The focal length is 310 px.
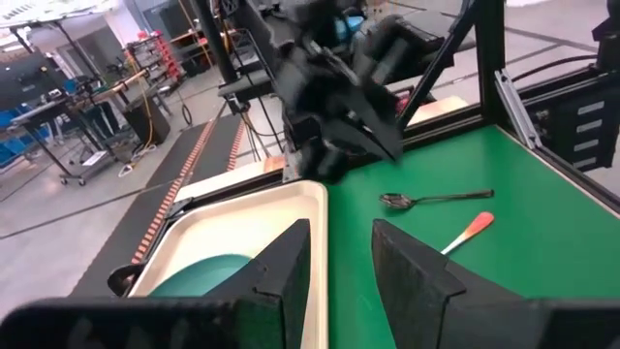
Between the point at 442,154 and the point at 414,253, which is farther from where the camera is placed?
the point at 442,154

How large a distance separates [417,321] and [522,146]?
74.0 centimetres

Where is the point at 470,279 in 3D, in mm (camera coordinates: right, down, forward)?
(33, 21, 65)

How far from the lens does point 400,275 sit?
78mm

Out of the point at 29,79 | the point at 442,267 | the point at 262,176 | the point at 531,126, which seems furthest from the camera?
the point at 29,79

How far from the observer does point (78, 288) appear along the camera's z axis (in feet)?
7.628

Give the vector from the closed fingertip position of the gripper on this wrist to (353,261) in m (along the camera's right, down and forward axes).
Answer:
(0.059, 0.123, 0.428)

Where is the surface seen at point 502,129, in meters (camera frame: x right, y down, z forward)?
(0.459, -0.118, 0.754)

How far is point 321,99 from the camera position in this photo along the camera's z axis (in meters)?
0.332

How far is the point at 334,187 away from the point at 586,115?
660 millimetres

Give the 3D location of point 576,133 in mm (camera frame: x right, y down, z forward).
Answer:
(684, -116, 803)

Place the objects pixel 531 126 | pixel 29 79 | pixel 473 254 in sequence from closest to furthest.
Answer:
pixel 473 254 → pixel 531 126 → pixel 29 79

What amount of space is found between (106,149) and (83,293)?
10.882 ft

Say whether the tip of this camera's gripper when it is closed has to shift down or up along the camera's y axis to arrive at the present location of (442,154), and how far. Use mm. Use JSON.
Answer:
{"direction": "up", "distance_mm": 74}

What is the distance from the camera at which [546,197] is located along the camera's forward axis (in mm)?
524

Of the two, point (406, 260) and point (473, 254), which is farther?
point (473, 254)

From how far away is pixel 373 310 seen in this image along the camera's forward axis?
1.449ft

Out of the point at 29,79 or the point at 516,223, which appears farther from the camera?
the point at 29,79

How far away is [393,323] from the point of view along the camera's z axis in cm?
8.4

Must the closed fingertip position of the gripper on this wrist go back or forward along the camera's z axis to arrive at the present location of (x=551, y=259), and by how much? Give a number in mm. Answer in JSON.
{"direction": "forward", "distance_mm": 316}

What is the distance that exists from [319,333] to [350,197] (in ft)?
1.151

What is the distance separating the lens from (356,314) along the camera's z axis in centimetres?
44.5

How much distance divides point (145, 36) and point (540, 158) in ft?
19.253

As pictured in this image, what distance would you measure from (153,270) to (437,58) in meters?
0.796

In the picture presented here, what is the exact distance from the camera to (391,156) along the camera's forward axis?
334 mm

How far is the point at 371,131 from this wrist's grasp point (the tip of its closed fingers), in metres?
0.239

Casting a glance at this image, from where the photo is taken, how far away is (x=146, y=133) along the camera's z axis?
4717mm
